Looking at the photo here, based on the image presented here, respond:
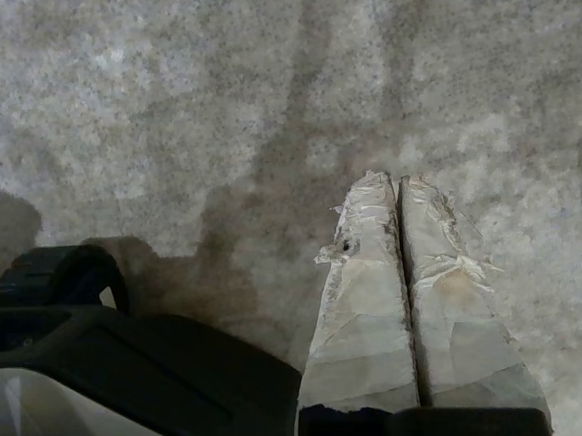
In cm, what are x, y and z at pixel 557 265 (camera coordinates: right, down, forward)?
(29.2, 5.3, 47.0)

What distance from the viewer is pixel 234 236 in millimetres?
529

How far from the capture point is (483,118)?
440 millimetres

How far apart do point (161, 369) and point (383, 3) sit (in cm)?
37.3

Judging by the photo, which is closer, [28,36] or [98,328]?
[98,328]

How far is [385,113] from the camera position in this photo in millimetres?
458

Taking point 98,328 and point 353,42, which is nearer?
point 98,328

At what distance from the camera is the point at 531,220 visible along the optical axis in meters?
0.461

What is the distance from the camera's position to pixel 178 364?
1.232 ft

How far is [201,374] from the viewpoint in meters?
0.383

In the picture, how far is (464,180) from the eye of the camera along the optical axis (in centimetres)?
46.2

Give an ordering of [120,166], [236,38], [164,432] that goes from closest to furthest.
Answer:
[164,432]
[236,38]
[120,166]

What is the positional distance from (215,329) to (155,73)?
0.964ft

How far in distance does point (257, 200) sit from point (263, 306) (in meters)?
0.129

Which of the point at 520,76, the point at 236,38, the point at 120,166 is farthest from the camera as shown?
the point at 120,166

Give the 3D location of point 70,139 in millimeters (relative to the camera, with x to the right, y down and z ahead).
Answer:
(-234, -84, 530)

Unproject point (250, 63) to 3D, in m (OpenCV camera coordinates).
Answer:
(-0.039, -0.154, 0.469)

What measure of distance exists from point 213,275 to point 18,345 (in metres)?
0.220

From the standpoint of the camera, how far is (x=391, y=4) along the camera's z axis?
1.402 ft

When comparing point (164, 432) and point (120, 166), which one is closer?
point (164, 432)

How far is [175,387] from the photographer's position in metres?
0.357

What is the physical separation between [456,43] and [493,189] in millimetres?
152

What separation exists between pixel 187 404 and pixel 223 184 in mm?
237
